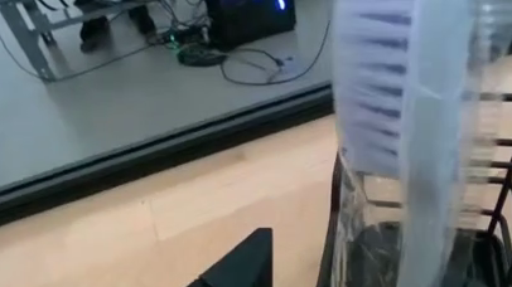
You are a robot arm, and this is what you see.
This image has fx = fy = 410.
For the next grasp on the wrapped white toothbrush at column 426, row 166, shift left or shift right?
right
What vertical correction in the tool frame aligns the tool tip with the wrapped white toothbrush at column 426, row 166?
up by 0.037 m
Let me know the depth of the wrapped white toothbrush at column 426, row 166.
0.056 m
